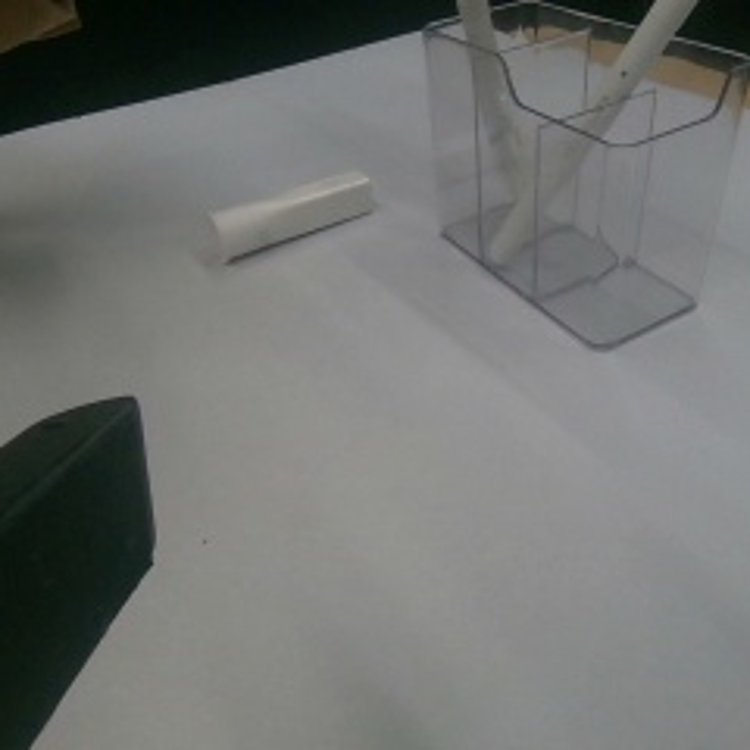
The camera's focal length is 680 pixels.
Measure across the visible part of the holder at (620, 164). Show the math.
Real span ≈ 12.8 cm
Edge pixels: (434, 143), (717, 210)
Span in pixels = √((717 - 434)² + (210 - 143)²) = 291 px
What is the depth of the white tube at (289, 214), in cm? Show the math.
Real span ≈ 8.9 cm
Edge pixels: (216, 239), (370, 187)
Span in pixels = √((370 - 216)² + (239 - 187)²) = 163 px
Depth = focal length × real span / span in pixels = 680 × 8.9 / 163 = 37.1 cm
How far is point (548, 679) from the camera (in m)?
0.177
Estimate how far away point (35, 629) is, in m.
0.064
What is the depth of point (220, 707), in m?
0.178
